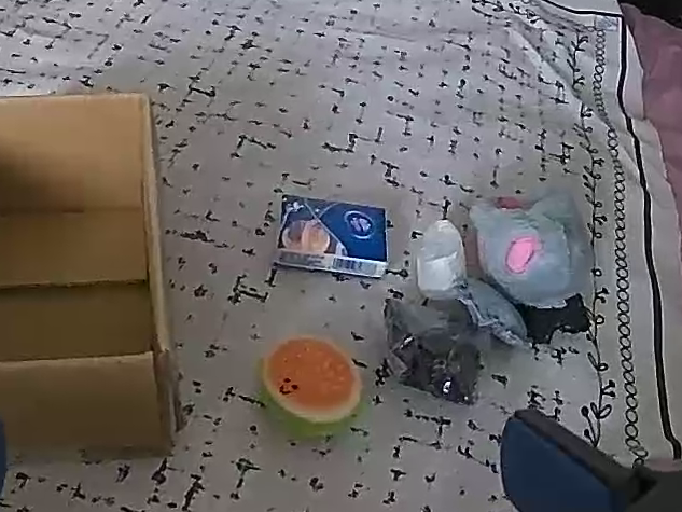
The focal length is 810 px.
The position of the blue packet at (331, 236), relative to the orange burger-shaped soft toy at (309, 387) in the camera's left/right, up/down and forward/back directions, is 0.8 inches to the right, 3.0 inches up and 3.6 inches forward.
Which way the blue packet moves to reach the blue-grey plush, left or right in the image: right.
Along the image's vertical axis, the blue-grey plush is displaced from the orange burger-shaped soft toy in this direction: up.
